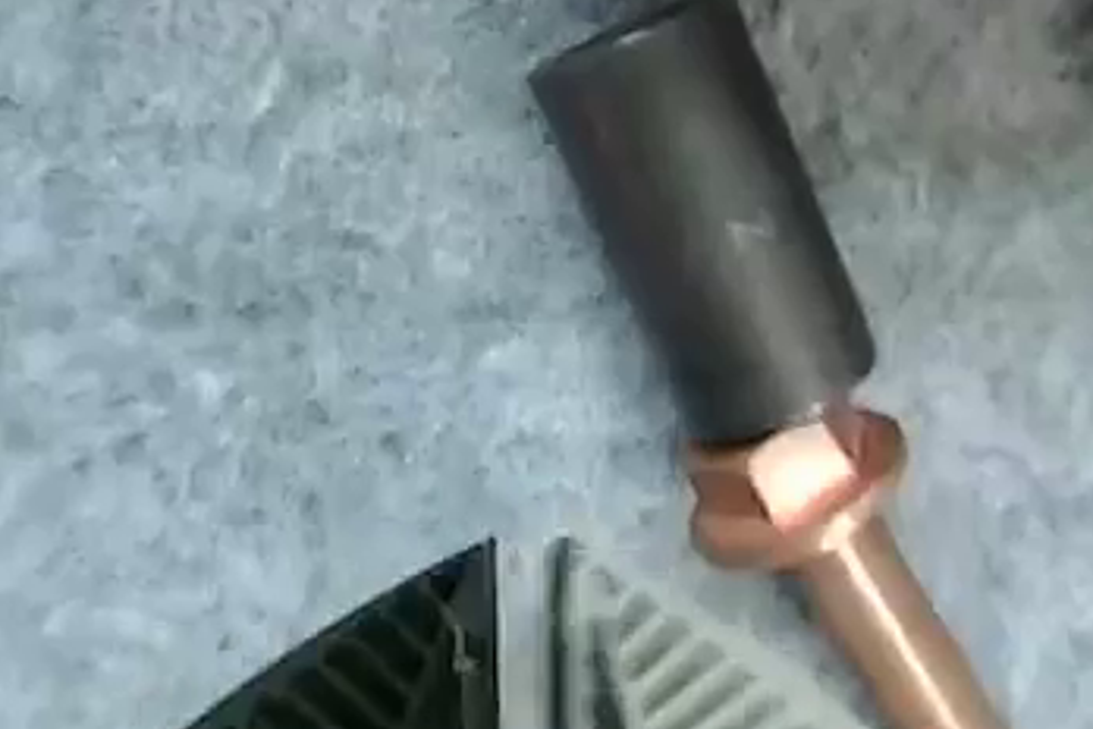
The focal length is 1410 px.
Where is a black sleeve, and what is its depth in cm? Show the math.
Pixel: (711, 221)
Edges: (625, 25), (797, 420)
Apparent size = sqrt((797 - 625)^2 + (420 - 25)^2) = 431 px
Real size: about 3.5 cm
Distance from the camera = focal length * real size / apparent size = 1410 * 3.5 / 431 = 11.5 cm
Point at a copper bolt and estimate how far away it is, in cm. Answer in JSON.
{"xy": [899, 639], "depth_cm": 12.9}
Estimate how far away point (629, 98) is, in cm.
11.1
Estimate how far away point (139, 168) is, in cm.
12.7
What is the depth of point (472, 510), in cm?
13.6
